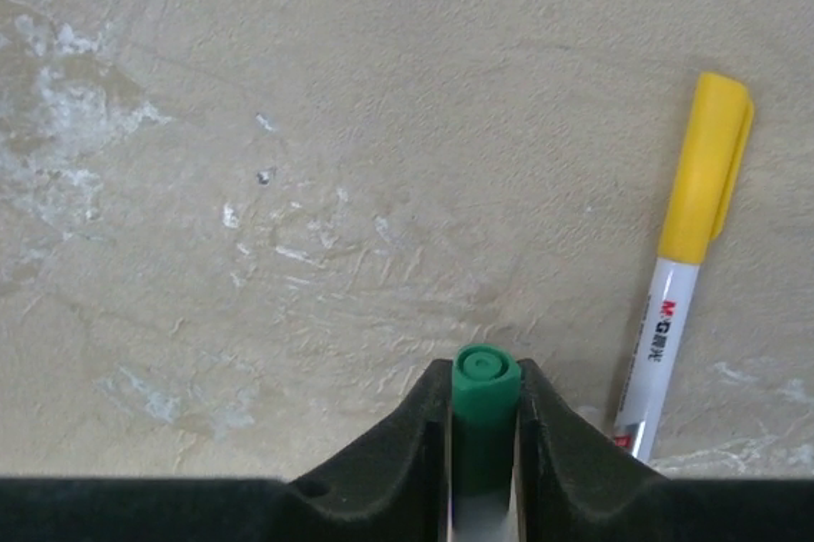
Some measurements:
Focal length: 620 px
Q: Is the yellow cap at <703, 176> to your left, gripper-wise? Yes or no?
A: No.
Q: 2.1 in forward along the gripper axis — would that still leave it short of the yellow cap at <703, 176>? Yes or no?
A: No.
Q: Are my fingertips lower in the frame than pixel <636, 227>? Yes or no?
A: Yes.
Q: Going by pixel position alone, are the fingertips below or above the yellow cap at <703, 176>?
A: Below.
